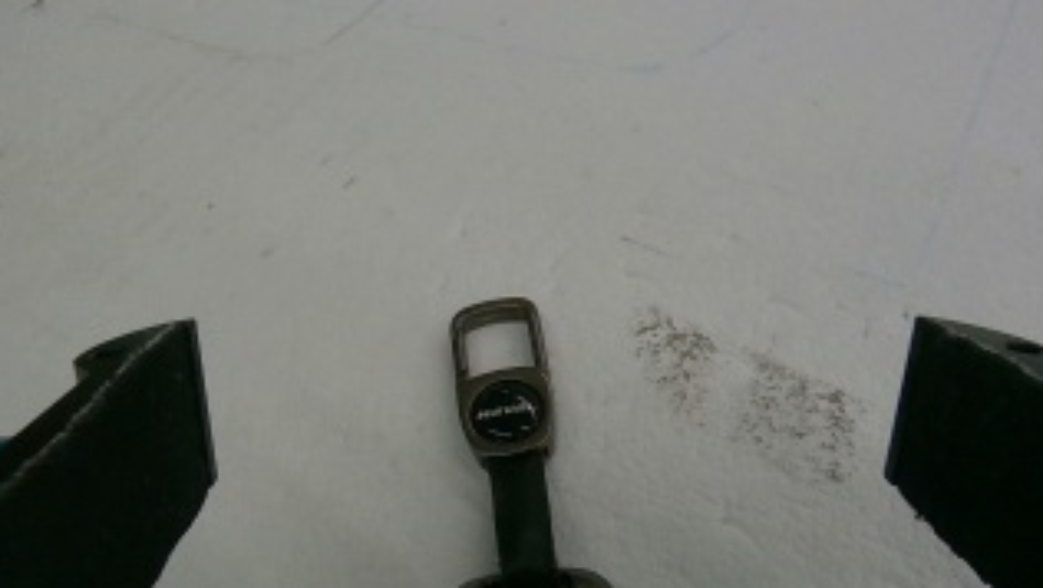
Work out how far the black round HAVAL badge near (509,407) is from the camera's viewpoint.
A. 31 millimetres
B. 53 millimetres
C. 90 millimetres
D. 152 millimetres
D.
